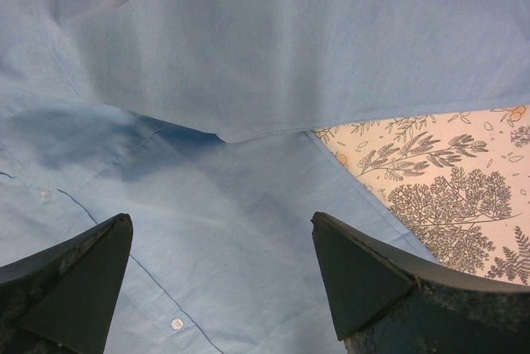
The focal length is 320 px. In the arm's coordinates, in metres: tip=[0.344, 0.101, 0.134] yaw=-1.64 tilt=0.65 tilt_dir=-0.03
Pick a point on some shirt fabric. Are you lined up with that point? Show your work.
Shirt fabric: pixel (34, 161)
Going straight down, the gripper lands at: (228, 168)
Offset right in the picture ≈ -0.168 m
Offset up in the picture ≈ 0.007 m
Picture right, in the arm's axes = (cos(yaw), sin(yaw)) = (cos(-1.64), sin(-1.64)) = (-0.069, -0.998)
Picture up, in the arm's axes = (-sin(yaw), cos(yaw)) = (0.998, -0.069)
Move = offset right × picture right + offset up × picture up = -0.168 × (-0.069, -0.998) + 0.007 × (0.998, -0.069) = (0.019, 0.167) m
New position = tip + move = (0.344, 0.101) + (0.019, 0.167) = (0.363, 0.268) m
Length of the move = √(0.019² + 0.167²) = 0.168 m
Lined up (within 0.02 m)? 0.168 ≥ 0.02, so no
